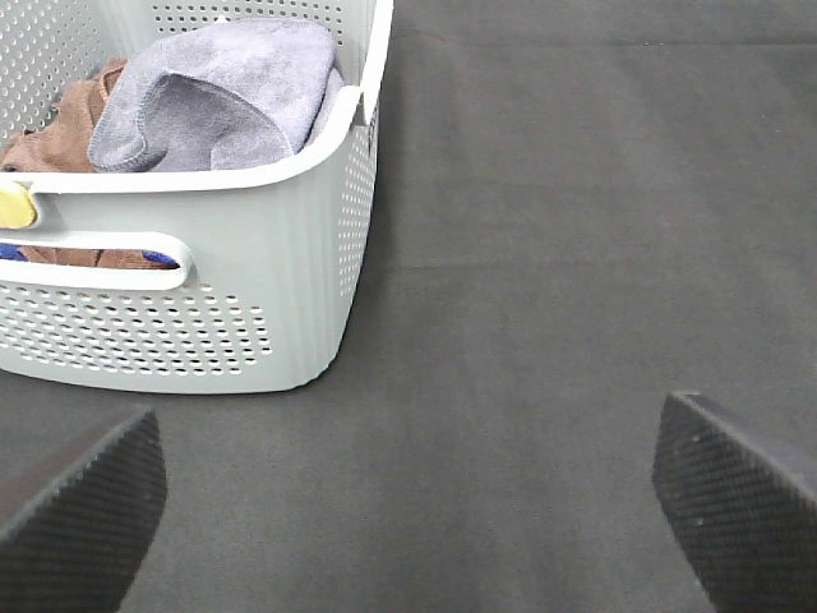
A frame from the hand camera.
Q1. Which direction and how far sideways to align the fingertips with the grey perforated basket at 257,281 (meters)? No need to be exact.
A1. left by 0.07 meters

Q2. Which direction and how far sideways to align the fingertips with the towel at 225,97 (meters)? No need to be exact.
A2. left by 0.12 meters

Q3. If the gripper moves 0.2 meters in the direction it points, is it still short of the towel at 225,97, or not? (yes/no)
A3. yes

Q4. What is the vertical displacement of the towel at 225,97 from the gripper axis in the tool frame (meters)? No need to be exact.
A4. up by 0.04 meters

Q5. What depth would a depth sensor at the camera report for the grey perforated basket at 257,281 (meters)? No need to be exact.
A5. 0.30 meters

